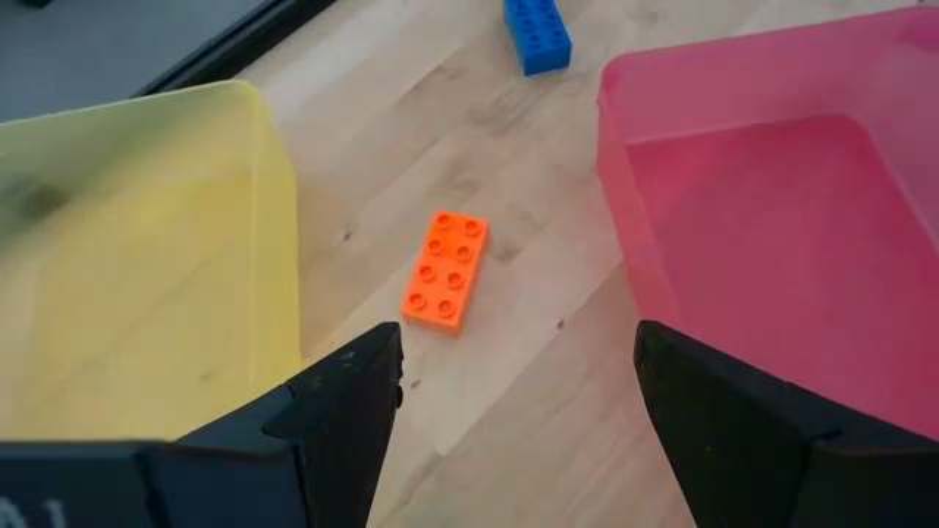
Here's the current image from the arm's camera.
Input: Horizontally in the photo, is the path from the yellow tray at [151, 332] to the orange block at [435, 302] to the right or to the left?
Output: Right.
Input: Which horizontal direction does the pink tray at [768, 159] take toward the orange block at [435, 302] in this image, right or left?
Output: Left.
Input: Looking at the picture, is the orange block at [435, 302] down or up from the pink tray at [768, 159]? Just say which.
Output: Down.
Input: Using the yellow tray at [151, 332] as the anchor, which vertical direction in the image is the pink tray at [768, 159]? Answer up or down.
Output: Up.
